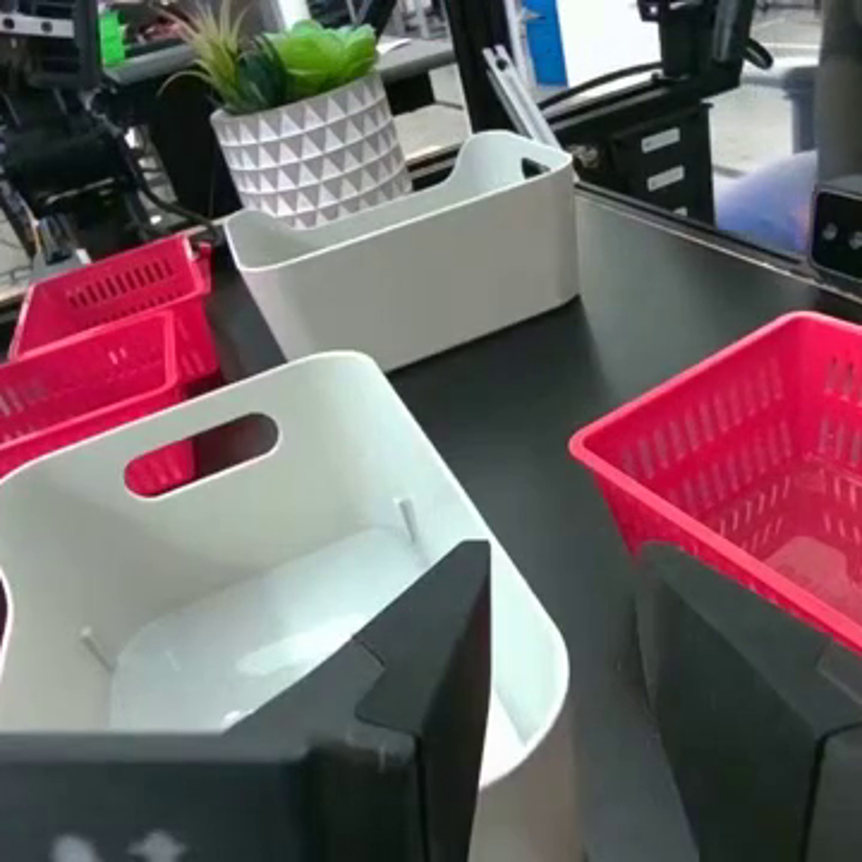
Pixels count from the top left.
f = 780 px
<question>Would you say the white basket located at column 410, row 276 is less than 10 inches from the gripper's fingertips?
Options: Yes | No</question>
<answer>No</answer>
